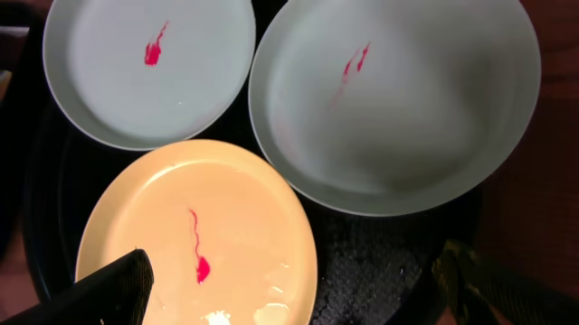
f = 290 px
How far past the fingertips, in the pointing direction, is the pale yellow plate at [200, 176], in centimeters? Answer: It's 13.7 centimeters.
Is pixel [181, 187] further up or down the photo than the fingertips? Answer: In the photo, pixel [181, 187] appears further up.
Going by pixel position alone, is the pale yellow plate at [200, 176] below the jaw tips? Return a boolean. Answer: False.
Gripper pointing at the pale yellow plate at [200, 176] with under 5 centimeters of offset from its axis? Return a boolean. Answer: false
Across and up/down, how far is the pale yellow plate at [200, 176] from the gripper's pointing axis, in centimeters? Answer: It's 7.0 centimeters to the left and 3.8 centimeters down.
